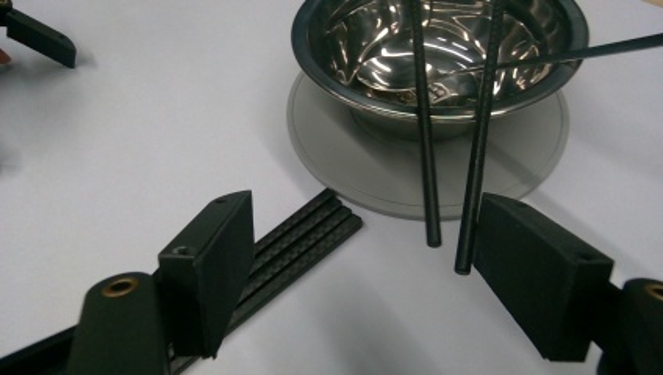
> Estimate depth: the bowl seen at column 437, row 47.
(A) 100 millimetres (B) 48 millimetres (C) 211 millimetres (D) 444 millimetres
C
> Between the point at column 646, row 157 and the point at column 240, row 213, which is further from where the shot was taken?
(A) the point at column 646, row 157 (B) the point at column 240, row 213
A
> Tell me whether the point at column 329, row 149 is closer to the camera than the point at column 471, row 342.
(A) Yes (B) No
B
